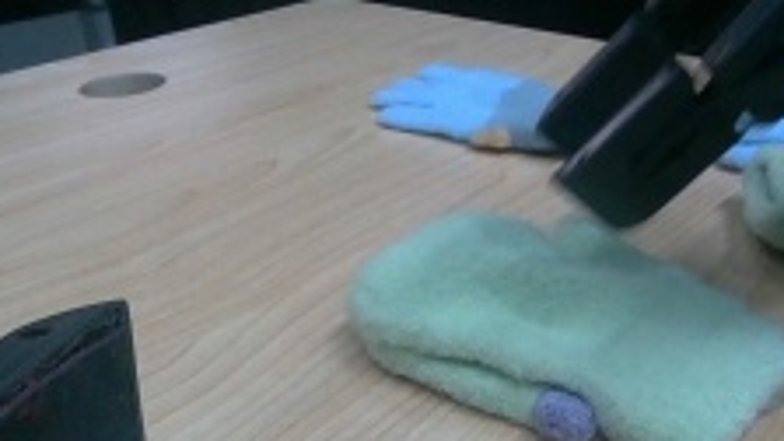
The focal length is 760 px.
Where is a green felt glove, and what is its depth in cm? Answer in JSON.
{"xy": [547, 327], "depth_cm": 20.1}
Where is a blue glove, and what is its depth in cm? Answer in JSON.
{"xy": [477, 106], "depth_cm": 37.3}
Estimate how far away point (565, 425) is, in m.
0.183
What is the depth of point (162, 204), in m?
0.311
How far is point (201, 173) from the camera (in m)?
0.339
